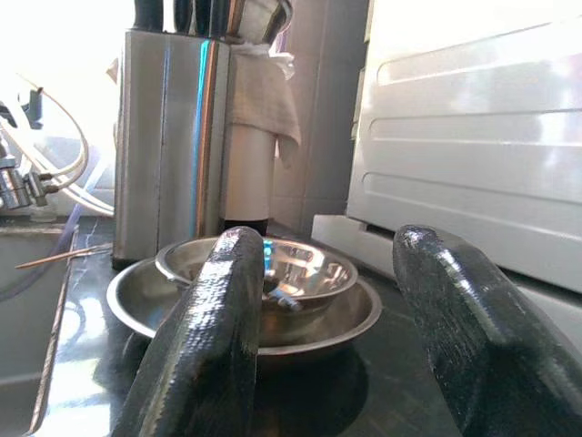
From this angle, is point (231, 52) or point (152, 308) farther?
point (231, 52)

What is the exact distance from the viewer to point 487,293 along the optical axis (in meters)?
0.06

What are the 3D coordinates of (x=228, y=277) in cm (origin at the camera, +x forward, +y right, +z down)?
(7.0, -1.2, 1.2)

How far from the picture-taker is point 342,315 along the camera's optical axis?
26.8cm

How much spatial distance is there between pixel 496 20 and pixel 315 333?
403 mm

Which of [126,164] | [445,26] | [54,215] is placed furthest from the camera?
[54,215]

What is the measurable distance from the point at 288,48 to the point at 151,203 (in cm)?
47.8

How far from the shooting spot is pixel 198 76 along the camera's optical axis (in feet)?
1.16

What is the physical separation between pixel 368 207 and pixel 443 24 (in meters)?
0.27

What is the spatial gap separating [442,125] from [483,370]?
1.499 ft

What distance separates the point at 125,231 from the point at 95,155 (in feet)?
0.81

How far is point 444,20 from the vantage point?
46.2cm

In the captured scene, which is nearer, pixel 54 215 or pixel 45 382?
pixel 45 382

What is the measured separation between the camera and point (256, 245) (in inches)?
3.52

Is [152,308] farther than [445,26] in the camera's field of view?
No

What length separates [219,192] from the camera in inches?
15.51

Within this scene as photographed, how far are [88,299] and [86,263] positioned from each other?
9.8cm

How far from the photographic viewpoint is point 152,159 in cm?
35.9

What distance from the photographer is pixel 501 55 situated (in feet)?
1.31

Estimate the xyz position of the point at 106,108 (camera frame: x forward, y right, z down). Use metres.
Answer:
(0.525, -0.269, -0.155)

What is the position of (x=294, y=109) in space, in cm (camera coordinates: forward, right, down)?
(54.9, 0.6, -16.0)

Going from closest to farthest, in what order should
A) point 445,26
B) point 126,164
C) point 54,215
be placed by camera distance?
1. point 126,164
2. point 445,26
3. point 54,215

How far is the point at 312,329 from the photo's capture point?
0.25m
